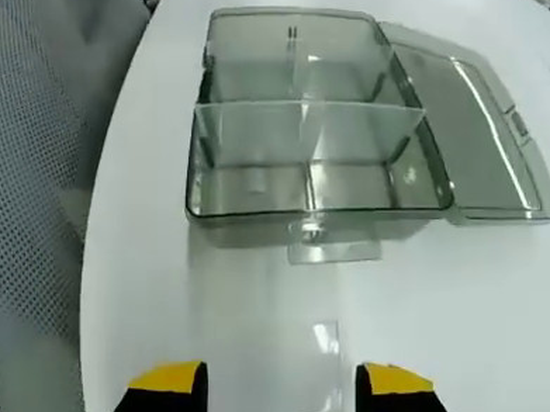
The range from the camera to the spot at <85, 179> is 18.3 cm.
Between the spot at <200, 37> and the spot at <55, 217>, the one more in the foreground is the spot at <55, 217>.
Measured from the camera, the closer of the spot at <462, 34> and the spot at <269, 258> is the spot at <269, 258>.
The image puts the spot at <448, 256> at a depth of 15.5 cm.
From the viewpoint of this photo, the spot at <227, 211> is 16.2 cm away.
